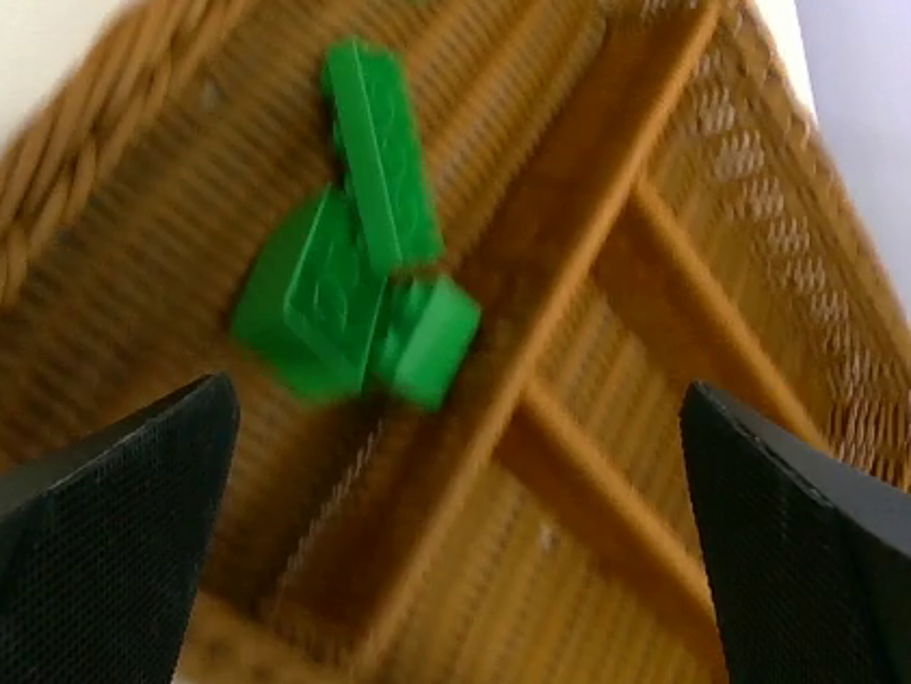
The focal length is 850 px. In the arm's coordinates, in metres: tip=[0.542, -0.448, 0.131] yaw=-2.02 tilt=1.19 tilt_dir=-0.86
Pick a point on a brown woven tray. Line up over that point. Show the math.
Brown woven tray: pixel (459, 594)
Going straight down, the gripper lands at: (194, 395)
Offset right in the image ≈ 0.095 m
Offset up in the image ≈ -0.063 m
Image right, in the arm's axes = (cos(yaw), sin(yaw)) = (cos(-2.02), sin(-2.02)) = (-0.434, -0.901)
Image up, in the arm's axes = (-sin(yaw), cos(yaw)) = (0.901, -0.434)
Move = offset right × image right + offset up × image up = 0.095 × (-0.434, -0.901) + (-0.063) × (0.901, -0.434) = (-0.098, -0.058) m
New position = tip + move = (0.542, -0.448) + (-0.098, -0.058) = (0.444, -0.506) m
Distance to move = √((-0.098)² + (-0.058)²) = 0.114 m
Lined up to begin with (within 0.02 m)? 0.114 ≥ 0.02, so no
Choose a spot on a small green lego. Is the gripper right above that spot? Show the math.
Small green lego: pixel (431, 319)
Going straight down, the gripper lands at: (194, 395)
Offset right in the image ≈ 0.051 m
Offset up in the image ≈ 0.021 m
Image right, in the arm's axes = (cos(yaw), sin(yaw)) = (cos(-2.02), sin(-2.02)) = (-0.434, -0.901)
Image up, in the arm's axes = (-sin(yaw), cos(yaw)) = (0.901, -0.434)
Move = offset right × image right + offset up × image up = 0.051 × (-0.434, -0.901) + 0.021 × (0.901, -0.434) = (-0.003, -0.055) m
New position = tip + move = (0.542, -0.448) + (-0.003, -0.055) = (0.539, -0.503) m
Distance to move = √((-0.003)² + (-0.055)²) = 0.055 m
Lined up (within 0.02 m)? 0.055 ≥ 0.02, so no
